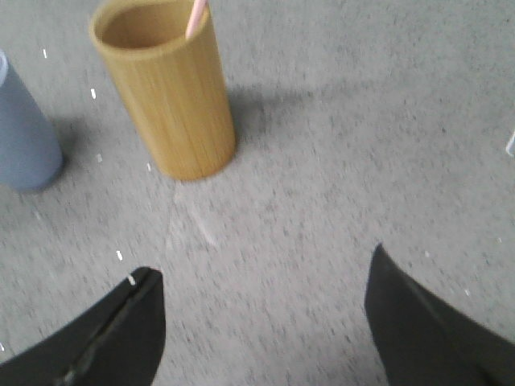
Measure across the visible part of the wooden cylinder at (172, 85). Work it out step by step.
True size ≈ 7.3 cm
Edges: (120, 96), (222, 76)
Apparent size = √((222 - 120)² + (96 - 76)²) = 104 px
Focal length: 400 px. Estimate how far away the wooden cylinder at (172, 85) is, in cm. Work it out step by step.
Distance = focal length · true size / apparent size = 400 · 7.3 / 104 = 28.1 cm
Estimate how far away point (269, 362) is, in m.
0.261
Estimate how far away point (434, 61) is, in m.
0.399
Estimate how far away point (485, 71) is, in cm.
38.3
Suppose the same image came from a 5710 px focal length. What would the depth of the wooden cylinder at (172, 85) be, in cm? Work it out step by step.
Distance = focal length · true size / apparent size = 5710 · 7.3 / 104 = 400.8 cm
